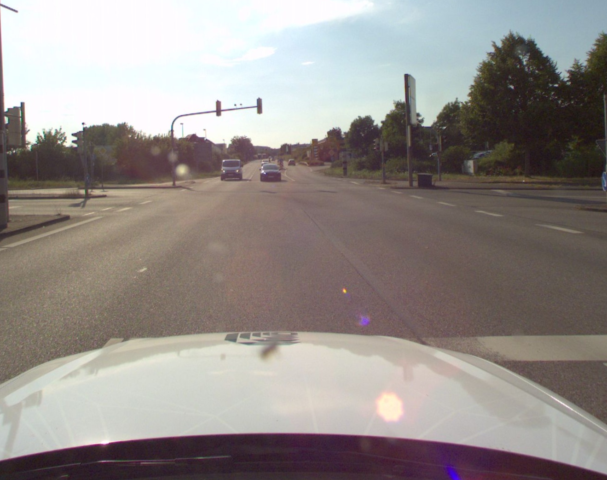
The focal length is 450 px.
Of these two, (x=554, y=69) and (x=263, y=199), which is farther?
(x=554, y=69)

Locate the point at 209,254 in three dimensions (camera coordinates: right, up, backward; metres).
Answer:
(-1.66, -0.23, -7.75)

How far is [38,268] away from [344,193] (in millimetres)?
17593

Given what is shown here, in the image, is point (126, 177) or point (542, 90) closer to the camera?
point (542, 90)

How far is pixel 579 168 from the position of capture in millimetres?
35058

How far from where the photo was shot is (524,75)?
2880 cm

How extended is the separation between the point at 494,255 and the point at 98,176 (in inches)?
1821

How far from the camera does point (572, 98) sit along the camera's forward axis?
28921mm

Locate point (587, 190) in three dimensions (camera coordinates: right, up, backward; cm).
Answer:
(1330, 244, -2264)

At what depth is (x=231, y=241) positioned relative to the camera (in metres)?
9.04

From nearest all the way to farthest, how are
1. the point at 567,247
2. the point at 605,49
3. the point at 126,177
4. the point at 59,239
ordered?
1. the point at 567,247
2. the point at 59,239
3. the point at 605,49
4. the point at 126,177

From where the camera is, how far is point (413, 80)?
25.3m

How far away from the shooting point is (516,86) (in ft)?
97.6

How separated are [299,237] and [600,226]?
6.86m

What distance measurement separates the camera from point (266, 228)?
11.0 meters

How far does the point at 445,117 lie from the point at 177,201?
4454cm

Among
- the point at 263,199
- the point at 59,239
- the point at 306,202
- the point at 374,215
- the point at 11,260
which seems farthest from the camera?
the point at 263,199

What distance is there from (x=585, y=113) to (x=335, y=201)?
19723mm

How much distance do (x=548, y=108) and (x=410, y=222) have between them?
2170 centimetres

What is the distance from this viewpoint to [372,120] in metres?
72.4

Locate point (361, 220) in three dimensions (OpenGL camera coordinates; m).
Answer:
(1.48, 0.56, -12.28)

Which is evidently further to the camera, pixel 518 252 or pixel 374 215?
pixel 374 215

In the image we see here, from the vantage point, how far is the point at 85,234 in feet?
33.0
